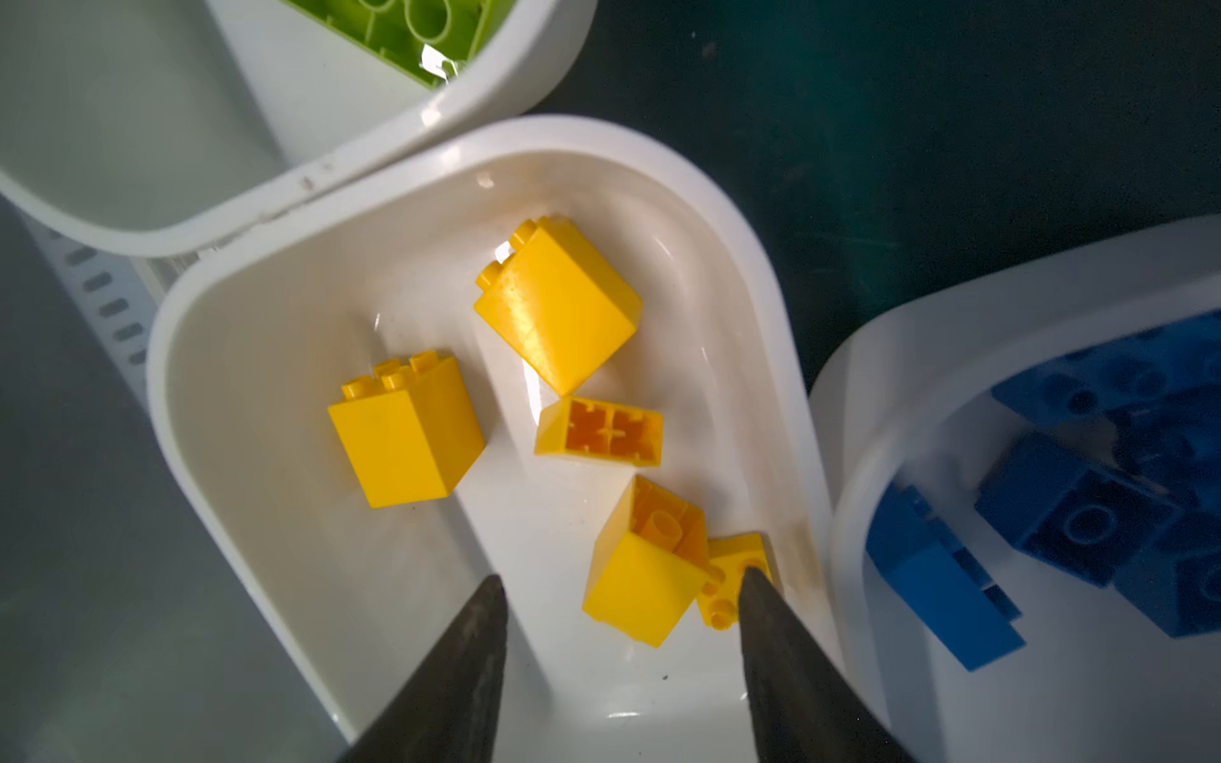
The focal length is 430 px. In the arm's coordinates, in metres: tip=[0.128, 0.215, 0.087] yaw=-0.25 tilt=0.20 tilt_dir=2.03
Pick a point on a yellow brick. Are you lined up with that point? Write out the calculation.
Yellow brick: at (650, 547)
Going straight down, the gripper lands at: (628, 474)
Offset right in the picture ≈ 0.008 m
Offset up in the picture ≈ -0.023 m
Picture right, in the arm's axes = (cos(yaw), sin(yaw)) = (cos(-0.25), sin(-0.25)) = (0.969, -0.247)
Picture up, in the arm's axes = (-sin(yaw), cos(yaw)) = (0.247, 0.969)
Move = offset right × picture right + offset up × picture up = 0.008 × (0.969, -0.247) + (-0.023) × (0.247, 0.969) = (0.002, -0.024) m
Target = tip + move = (0.128, 0.215) + (0.002, -0.024) = (0.130, 0.191) m
Length of the move = √(0.002² + (-0.024)²) = 0.024 m
Lined up (within 0.02 m)? 0.024 ≥ 0.02, so no
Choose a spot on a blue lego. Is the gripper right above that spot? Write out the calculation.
Blue lego: at (930, 570)
Going straight down, the gripper lands at: (628, 474)
Offset right in the picture ≈ 0.094 m
Offset up in the picture ≈ -0.022 m
Picture right, in the arm's axes = (cos(yaw), sin(yaw)) = (cos(-0.25), sin(-0.25)) = (0.969, -0.247)
Picture up, in the arm's axes = (-sin(yaw), cos(yaw)) = (0.247, 0.969)
Move = offset right × picture right + offset up × picture up = 0.094 × (0.969, -0.247) + (-0.022) × (0.247, 0.969) = (0.086, -0.045) m
Target = tip + move = (0.128, 0.215) + (0.086, -0.045) = (0.214, 0.170) m
Length of the move = √(0.086² + (-0.045)²) = 0.097 m
Lined up (within 0.02 m)? 0.097 ≥ 0.02, so no
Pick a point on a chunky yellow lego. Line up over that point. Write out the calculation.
Chunky yellow lego: at (557, 300)
Going straight down, the gripper lands at: (628, 474)
Offset right in the picture ≈ -0.020 m
Offset up in the picture ≈ 0.055 m
Picture right, in the arm's axes = (cos(yaw), sin(yaw)) = (cos(-0.25), sin(-0.25)) = (0.969, -0.247)
Picture up, in the arm's axes = (-sin(yaw), cos(yaw)) = (0.247, 0.969)
Move = offset right × picture right + offset up × picture up = -0.020 × (0.969, -0.247) + 0.055 × (0.247, 0.969) = (-0.006, 0.058) m
Target = tip + move = (0.128, 0.215) + (-0.006, 0.058) = (0.122, 0.273) m
Length of the move = √((-0.006)² + 0.058²) = 0.058 m
Already lined up (within 0.02 m)? 0.058 ≥ 0.02, so no
